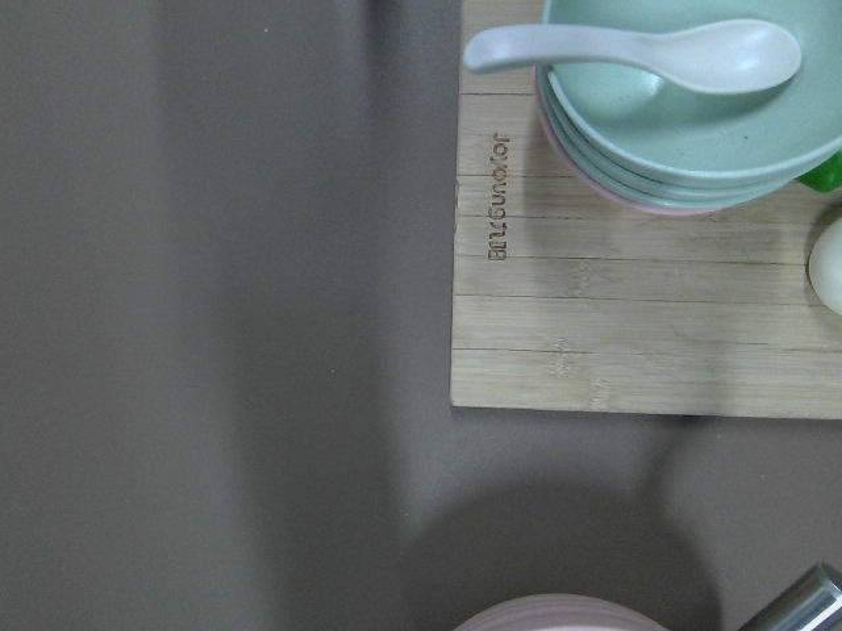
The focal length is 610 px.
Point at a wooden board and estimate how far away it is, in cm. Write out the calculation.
Pixel: (630, 317)
Edges: (456, 237), (809, 249)
Size in the image = √((809 − 456)² + (249 − 237)²) = 353 px
Real size ≈ 19.5 cm
Distance = focal length × real size ÷ size in the image = 610 × 19.5 ÷ 353 = 33.7 cm
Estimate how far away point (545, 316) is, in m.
0.344
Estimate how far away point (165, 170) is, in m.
0.364
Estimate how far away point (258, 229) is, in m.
0.362
